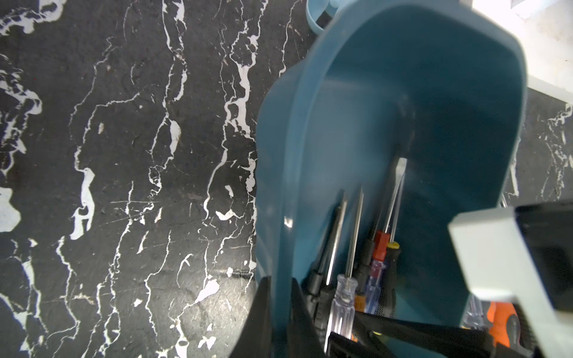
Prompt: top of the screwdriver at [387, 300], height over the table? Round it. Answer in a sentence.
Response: Its top is 0.04 m up.

